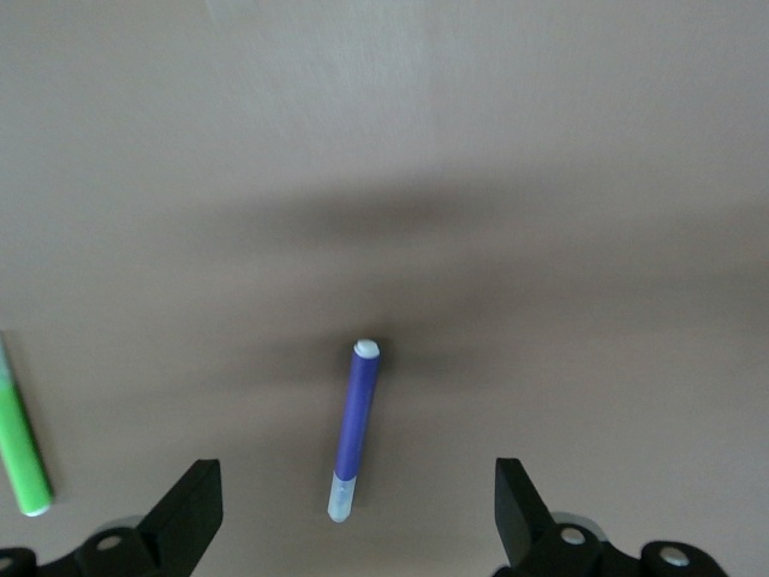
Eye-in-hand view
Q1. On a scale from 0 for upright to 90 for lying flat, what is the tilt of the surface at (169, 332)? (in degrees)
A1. 90

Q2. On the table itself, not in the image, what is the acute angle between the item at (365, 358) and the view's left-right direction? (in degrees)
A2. 80

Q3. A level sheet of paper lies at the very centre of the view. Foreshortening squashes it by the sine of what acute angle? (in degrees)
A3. 70

